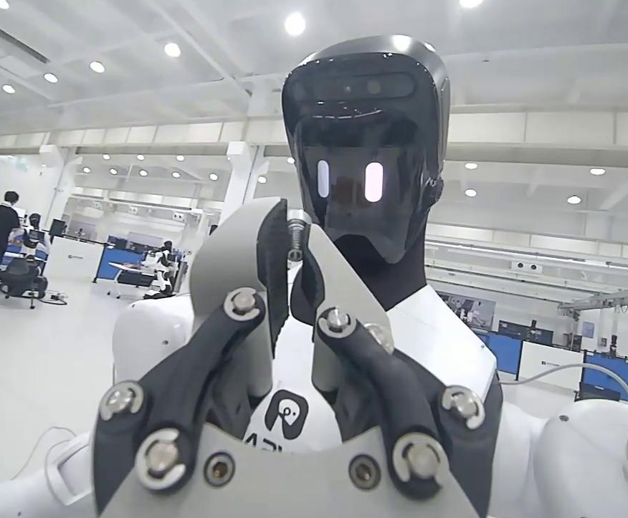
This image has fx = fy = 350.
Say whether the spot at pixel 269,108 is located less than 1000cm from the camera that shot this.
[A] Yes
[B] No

A

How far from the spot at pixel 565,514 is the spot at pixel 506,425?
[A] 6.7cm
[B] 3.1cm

A

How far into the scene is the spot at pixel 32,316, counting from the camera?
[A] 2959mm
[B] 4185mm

B

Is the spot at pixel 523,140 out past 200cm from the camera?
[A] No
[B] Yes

B

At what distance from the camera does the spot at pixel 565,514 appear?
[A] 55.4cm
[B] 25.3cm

B

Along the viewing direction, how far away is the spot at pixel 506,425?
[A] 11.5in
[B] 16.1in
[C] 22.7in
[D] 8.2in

A

